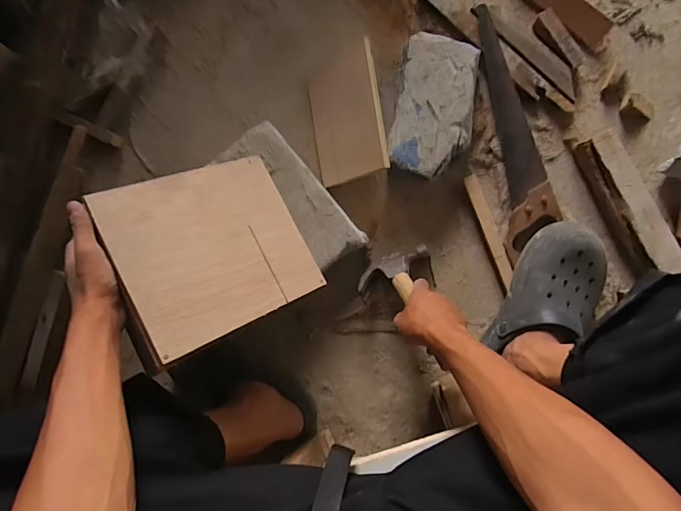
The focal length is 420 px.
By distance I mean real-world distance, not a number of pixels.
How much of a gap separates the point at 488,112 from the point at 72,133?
2.284ft

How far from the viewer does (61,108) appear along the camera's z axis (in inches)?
29.42

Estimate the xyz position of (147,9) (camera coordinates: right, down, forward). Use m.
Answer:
(-0.351, -0.449, 0.774)

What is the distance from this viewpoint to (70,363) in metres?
0.39

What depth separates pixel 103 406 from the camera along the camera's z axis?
14.53 inches

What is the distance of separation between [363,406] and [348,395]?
0.03 m

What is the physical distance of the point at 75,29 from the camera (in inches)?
29.64

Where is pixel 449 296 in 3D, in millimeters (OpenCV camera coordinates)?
(175, 66, 684)

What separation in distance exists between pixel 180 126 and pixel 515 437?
693 mm

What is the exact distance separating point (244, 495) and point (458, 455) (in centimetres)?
20.8

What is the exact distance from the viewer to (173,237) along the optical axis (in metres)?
0.49

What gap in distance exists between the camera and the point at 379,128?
0.63 meters

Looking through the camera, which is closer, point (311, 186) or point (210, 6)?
point (311, 186)

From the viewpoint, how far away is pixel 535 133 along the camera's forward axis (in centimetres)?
67.0

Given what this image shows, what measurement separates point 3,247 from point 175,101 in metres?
0.40

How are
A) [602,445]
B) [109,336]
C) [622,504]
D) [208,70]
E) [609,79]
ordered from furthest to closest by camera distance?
[208,70] → [609,79] → [109,336] → [602,445] → [622,504]

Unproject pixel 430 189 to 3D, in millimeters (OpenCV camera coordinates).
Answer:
(144, -107, 684)

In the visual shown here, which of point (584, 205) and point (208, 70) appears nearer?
point (584, 205)

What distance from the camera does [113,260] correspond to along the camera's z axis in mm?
453

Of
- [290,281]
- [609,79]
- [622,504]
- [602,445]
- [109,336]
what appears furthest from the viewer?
[609,79]

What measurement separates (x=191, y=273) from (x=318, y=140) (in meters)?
0.34

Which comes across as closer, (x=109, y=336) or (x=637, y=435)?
(x=637, y=435)

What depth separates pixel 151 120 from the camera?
2.482 feet
